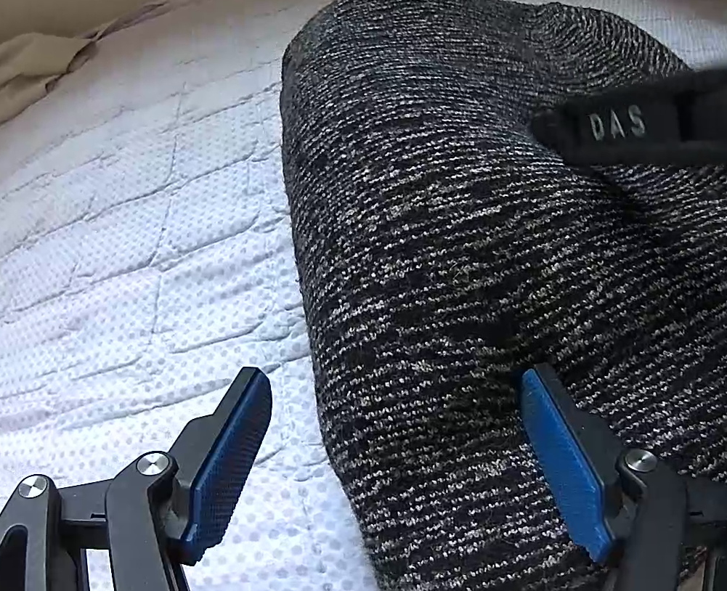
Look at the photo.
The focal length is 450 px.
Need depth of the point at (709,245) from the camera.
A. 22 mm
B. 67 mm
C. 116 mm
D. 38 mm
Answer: C. 116 mm
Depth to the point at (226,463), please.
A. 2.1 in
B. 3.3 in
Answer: B. 3.3 in
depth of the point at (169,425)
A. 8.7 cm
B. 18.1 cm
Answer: B. 18.1 cm
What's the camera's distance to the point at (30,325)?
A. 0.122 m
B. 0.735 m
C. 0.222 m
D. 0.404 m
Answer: C. 0.222 m
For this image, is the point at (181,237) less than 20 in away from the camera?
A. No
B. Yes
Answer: B. Yes
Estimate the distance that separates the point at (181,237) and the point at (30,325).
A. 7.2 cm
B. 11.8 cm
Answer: B. 11.8 cm
